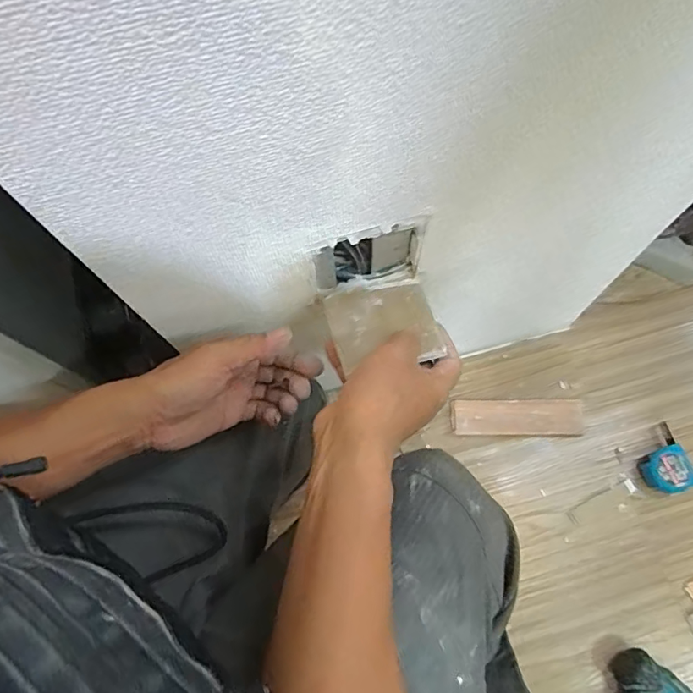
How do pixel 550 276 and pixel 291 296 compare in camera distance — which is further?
pixel 550 276

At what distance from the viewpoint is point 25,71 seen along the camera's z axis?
0.656ft

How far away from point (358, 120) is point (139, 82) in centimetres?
11.3

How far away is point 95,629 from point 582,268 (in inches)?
22.21

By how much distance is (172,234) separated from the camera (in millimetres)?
319

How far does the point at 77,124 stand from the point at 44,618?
22.2 cm

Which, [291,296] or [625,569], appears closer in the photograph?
[291,296]

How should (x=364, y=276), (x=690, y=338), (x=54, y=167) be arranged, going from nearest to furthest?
(x=54, y=167) → (x=364, y=276) → (x=690, y=338)

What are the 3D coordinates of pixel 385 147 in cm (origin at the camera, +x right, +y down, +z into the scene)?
(2.4, -12.0, 30.2)

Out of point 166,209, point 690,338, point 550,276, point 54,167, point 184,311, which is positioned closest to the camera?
point 54,167

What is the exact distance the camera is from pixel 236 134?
0.260 metres

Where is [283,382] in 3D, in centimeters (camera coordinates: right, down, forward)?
(-5.6, 3.1, 44.1)

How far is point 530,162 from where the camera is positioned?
363 millimetres

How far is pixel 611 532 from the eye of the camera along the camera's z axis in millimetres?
693

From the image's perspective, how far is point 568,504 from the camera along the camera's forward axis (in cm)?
70.7

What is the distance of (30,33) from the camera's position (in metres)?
0.188

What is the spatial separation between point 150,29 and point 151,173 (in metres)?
0.081

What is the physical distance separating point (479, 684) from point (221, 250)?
33.8cm

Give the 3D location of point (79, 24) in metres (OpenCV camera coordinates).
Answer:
(-0.101, -0.123, 0.190)

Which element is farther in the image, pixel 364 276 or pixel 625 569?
pixel 625 569

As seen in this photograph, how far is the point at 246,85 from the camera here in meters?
0.236

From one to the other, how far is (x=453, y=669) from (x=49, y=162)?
365mm

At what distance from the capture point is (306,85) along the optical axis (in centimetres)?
24.5
